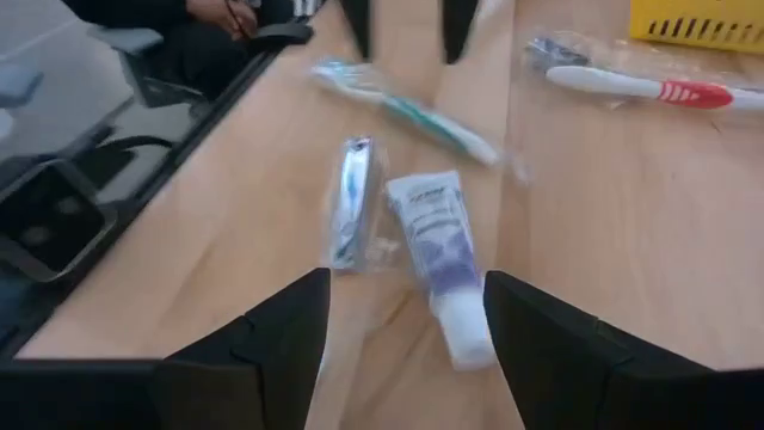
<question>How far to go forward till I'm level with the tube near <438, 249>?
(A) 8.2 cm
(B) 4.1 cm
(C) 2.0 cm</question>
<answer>B</answer>
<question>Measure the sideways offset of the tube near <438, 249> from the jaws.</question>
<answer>1.2 cm to the right</answer>
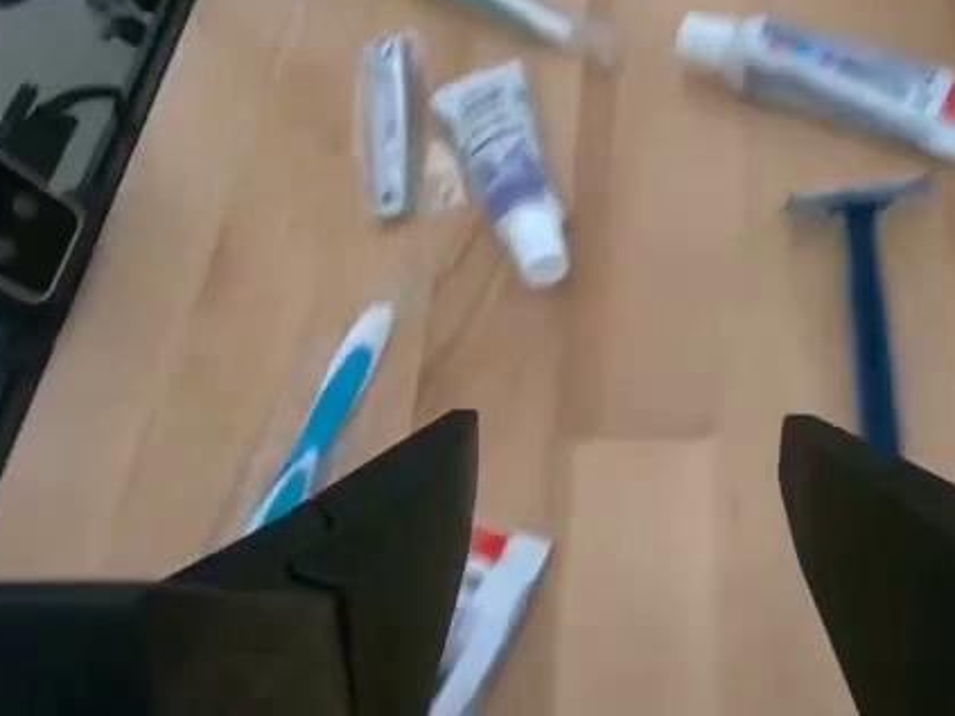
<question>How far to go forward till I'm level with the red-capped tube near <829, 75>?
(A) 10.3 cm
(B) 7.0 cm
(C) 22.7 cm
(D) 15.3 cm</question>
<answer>D</answer>
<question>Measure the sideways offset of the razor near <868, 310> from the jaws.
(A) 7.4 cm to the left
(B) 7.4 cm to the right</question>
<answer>B</answer>
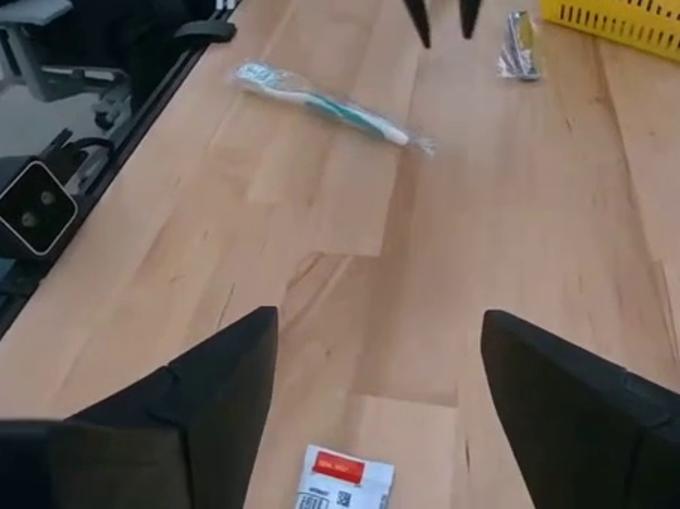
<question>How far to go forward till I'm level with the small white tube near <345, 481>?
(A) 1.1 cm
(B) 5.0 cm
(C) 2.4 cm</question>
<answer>B</answer>
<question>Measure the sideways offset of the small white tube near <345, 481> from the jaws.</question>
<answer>1.0 cm to the left</answer>
